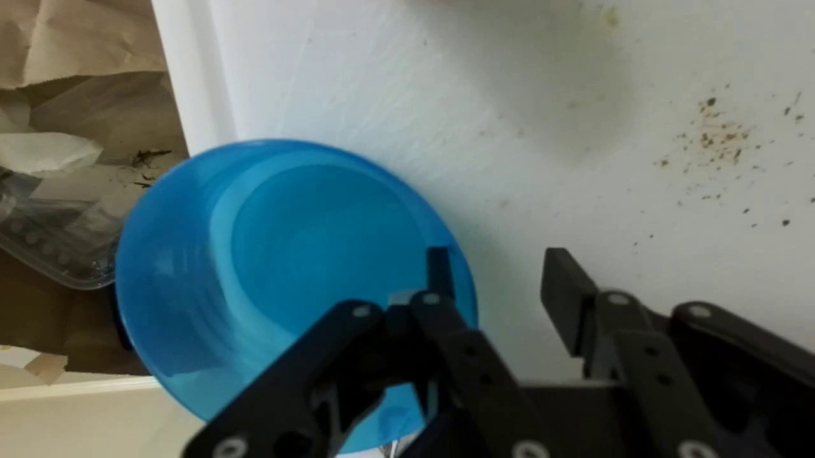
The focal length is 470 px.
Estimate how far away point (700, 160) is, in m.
0.18
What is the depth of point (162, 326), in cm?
17.7
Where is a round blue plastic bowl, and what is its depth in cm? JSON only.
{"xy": [278, 229], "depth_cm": 19.7}
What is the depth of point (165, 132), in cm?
38.6
